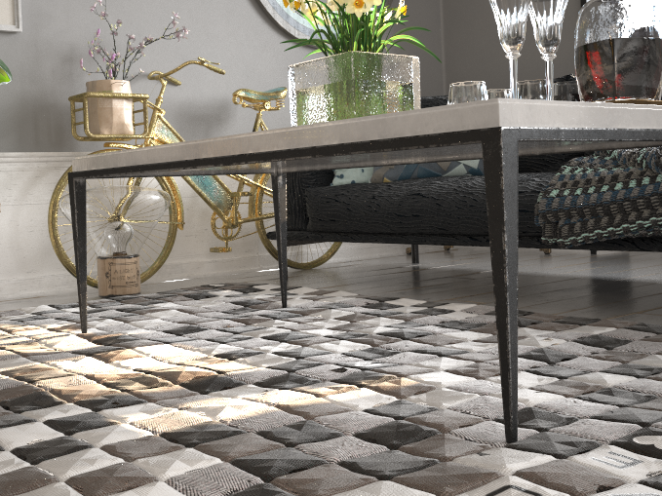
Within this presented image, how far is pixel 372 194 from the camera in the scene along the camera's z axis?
130 inches

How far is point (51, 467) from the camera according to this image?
1179mm

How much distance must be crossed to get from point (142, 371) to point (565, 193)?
4.53 ft

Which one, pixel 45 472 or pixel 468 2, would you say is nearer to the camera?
pixel 45 472

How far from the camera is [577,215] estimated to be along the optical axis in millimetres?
2508

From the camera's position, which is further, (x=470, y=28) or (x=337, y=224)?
(x=470, y=28)

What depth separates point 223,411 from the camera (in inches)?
57.1

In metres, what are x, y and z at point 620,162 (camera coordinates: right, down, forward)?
(0.86, -0.26, 2.63)

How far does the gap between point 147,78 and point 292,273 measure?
1.12 m

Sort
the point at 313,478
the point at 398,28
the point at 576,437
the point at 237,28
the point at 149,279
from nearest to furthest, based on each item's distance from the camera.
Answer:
the point at 313,478 < the point at 576,437 < the point at 149,279 < the point at 237,28 < the point at 398,28

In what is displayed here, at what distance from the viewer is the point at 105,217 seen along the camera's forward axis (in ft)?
10.3

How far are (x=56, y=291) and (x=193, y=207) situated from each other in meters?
0.78

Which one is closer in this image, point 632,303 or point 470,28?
point 632,303

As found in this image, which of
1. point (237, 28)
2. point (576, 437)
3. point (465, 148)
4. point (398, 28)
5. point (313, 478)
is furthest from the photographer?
point (398, 28)

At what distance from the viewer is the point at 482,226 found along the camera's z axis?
2835 mm

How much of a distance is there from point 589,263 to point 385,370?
8.26 ft

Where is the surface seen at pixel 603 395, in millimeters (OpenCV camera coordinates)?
(467, 252, 1540)

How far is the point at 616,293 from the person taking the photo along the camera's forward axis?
294cm

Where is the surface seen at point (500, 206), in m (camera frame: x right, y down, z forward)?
(0.23, -0.06, 1.22)

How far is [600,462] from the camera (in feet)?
3.77

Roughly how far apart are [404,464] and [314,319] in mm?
1345

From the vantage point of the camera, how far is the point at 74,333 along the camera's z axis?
7.63ft

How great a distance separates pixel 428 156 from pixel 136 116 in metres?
2.12
